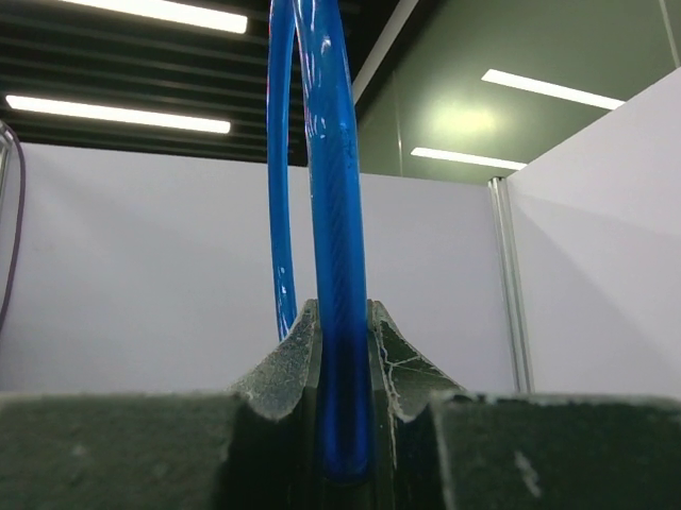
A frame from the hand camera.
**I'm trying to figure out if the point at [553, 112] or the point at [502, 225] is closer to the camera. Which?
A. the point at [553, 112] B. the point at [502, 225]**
B. the point at [502, 225]

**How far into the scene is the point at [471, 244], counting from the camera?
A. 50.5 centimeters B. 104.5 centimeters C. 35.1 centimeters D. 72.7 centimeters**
B. 104.5 centimeters

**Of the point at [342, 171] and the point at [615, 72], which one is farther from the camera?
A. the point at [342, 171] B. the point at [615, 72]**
B. the point at [615, 72]

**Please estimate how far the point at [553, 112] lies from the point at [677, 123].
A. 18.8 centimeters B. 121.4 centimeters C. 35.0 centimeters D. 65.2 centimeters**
D. 65.2 centimeters

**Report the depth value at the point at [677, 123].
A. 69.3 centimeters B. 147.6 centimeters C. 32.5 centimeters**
A. 69.3 centimeters

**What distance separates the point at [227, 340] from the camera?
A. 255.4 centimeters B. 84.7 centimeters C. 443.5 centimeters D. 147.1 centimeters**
B. 84.7 centimeters

